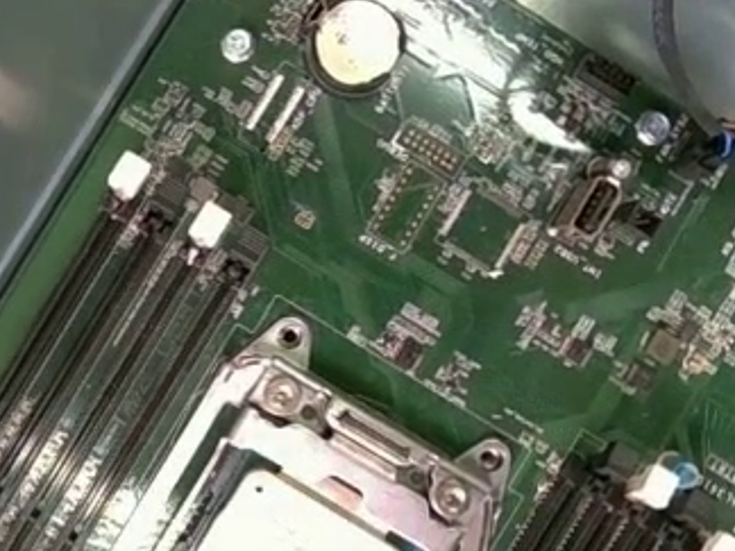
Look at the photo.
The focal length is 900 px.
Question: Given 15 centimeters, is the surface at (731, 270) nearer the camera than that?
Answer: no

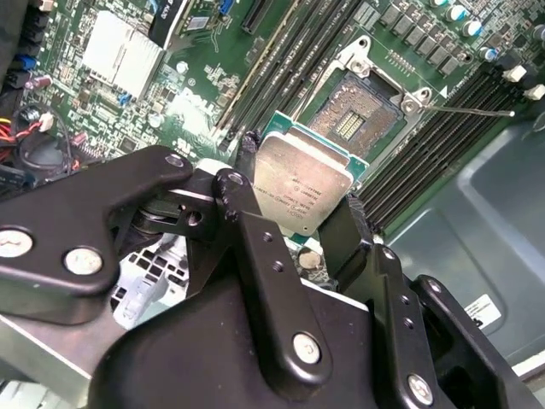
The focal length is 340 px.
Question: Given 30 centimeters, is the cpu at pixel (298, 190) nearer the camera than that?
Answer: yes

